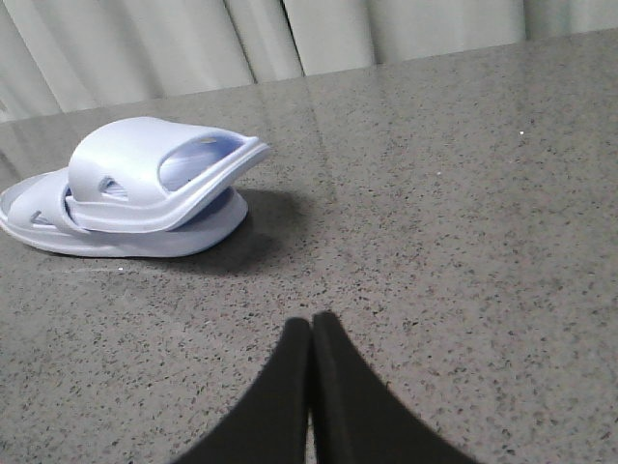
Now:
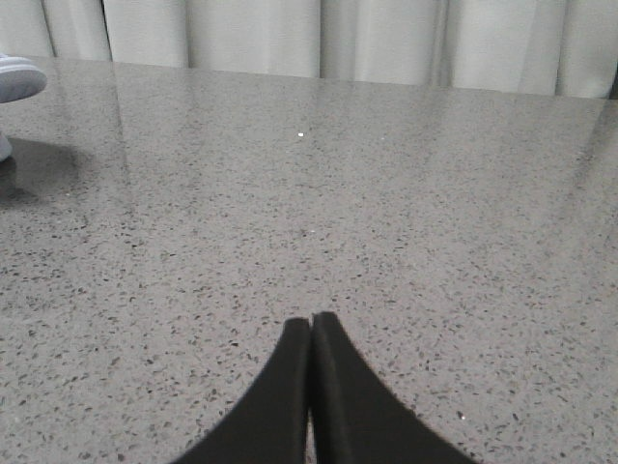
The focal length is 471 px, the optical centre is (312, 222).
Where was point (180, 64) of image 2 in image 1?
[368, 62]
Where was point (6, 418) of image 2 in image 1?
out of view
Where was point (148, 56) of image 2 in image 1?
[336, 63]
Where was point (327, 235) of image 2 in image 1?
[591, 286]
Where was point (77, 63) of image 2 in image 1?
[276, 86]
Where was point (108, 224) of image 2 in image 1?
[345, 286]
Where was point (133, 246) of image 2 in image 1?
[373, 313]
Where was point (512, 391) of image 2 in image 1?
out of view
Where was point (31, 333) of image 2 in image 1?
hidden
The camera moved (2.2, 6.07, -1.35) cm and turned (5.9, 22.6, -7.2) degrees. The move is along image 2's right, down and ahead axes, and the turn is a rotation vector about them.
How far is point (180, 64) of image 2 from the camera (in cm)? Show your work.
In image 1: (368, 62)
Lens distortion: small
With the camera's turn undone = (368, 62) rotated by (-5.9, -22.6, 7.2) degrees = (197, 108)
Shift in y = 108 - 64 = 44 px
Pixels from centre = 108 - 222 = -114 px
Depth = (focal length * move down - pixels from centre * move ahead) / shift = (471 * 6.07 - (-114) * (-1.35)) / 44 = (2858.97 - 153.9) / 44 = 2705.07 / 44 = 61.5 cm
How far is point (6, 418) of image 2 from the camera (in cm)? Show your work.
In image 1: out of view, so can't triangulate
Depth: about 16.4 cm
